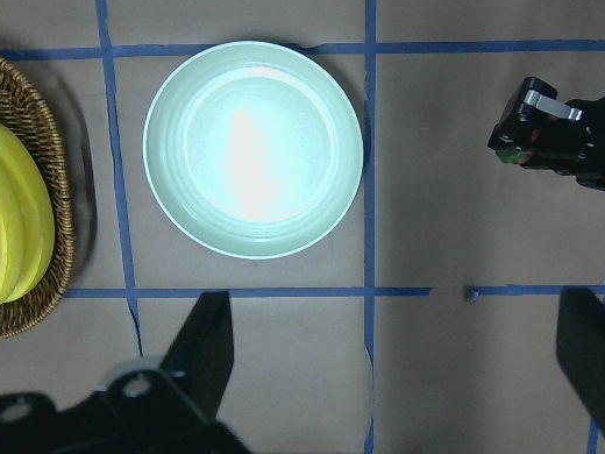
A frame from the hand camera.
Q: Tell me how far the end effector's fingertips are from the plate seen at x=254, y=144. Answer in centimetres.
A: around 36.1 cm
